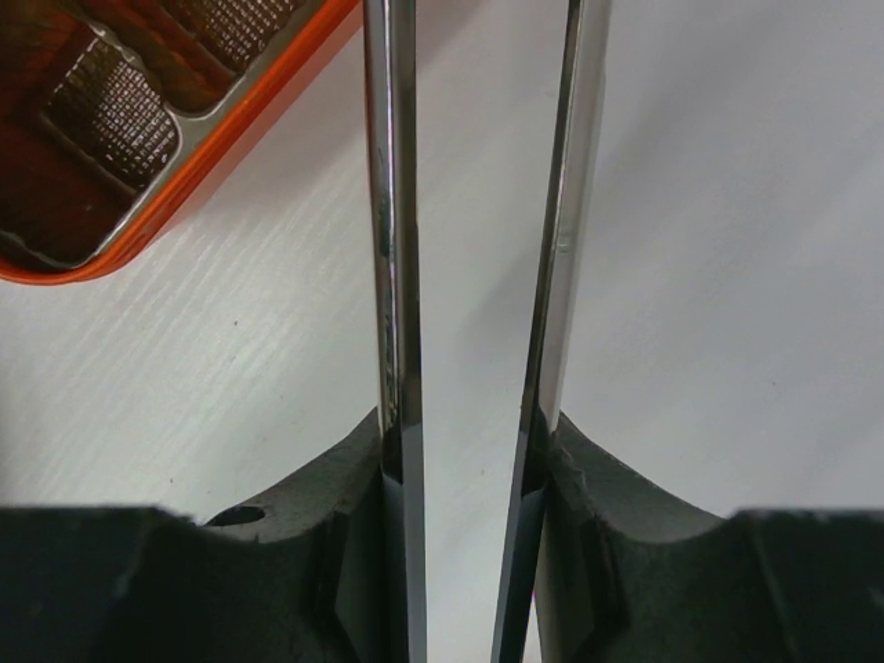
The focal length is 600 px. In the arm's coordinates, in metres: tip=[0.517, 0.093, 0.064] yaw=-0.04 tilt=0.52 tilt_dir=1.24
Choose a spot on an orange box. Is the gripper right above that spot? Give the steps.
Orange box: at (78, 118)
Spot straight below the gripper: (442, 326)
Offset right in the picture ~ -0.095 m
Offset up in the picture ~ 0.066 m
Picture right, in the arm's axes = (cos(yaw), sin(yaw)) = (cos(-0.04), sin(-0.04)) = (0.999, -0.040)
Picture up, in the arm's axes = (-sin(yaw), cos(yaw)) = (0.040, 0.999)
Move = offset right * picture right + offset up * picture up = -0.095 * (0.999, -0.040) + 0.066 * (0.040, 0.999) = (-0.092, 0.070) m
Goal = tip + move = (0.517, 0.093) + (-0.092, 0.070) = (0.425, 0.163) m
Distance to move = sqrt((-0.092)**2 + 0.070**2) = 0.116 m
Lined up (within 0.02 m)? 0.116 >= 0.02, so no
